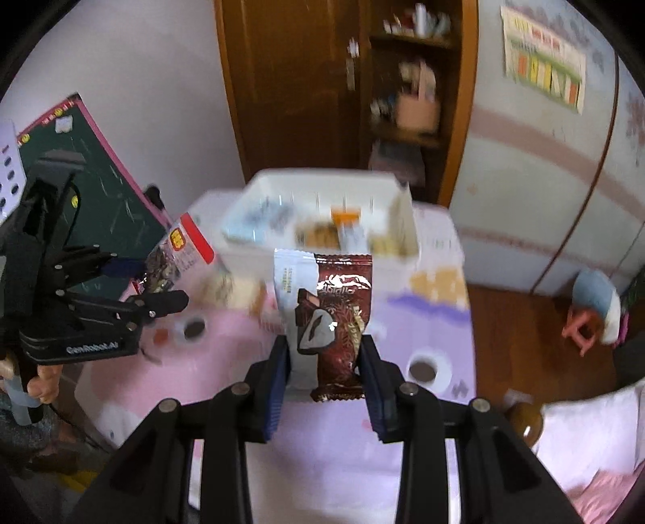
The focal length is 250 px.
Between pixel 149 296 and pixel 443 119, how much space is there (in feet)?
3.368

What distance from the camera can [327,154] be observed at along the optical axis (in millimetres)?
1470

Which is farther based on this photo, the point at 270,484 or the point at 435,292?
the point at 435,292

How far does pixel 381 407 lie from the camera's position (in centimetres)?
7.0

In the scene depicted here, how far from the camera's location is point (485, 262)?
1.053 metres

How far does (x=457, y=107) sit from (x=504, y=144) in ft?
0.784

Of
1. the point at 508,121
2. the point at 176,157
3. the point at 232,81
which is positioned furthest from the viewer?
the point at 232,81

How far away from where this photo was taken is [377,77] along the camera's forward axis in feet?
3.273

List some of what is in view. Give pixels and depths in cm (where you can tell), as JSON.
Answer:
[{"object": "brown-and-white wrapper", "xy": [326, 323], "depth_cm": 10.7}, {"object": "white bin", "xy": [404, 218]}]

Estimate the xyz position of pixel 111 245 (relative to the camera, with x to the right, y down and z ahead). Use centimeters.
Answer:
(-63.0, -9.6, 52.8)

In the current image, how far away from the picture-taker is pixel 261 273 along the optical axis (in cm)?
37.6

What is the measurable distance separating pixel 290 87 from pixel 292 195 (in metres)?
1.144

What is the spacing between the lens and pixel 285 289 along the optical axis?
114 mm

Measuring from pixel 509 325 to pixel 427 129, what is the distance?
1.054 metres

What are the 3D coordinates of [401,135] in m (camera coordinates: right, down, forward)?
(0.302, -0.547, 0.802)

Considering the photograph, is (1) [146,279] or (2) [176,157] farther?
(2) [176,157]

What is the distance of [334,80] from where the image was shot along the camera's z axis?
42.08 inches

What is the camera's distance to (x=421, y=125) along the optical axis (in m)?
0.797
